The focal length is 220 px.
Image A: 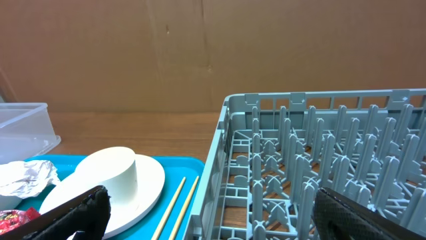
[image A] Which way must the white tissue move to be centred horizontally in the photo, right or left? right
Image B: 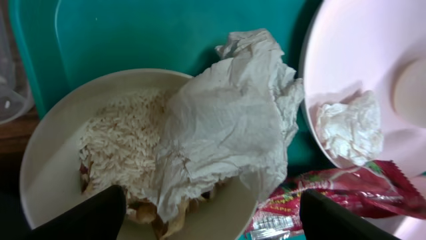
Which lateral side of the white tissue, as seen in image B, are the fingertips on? left
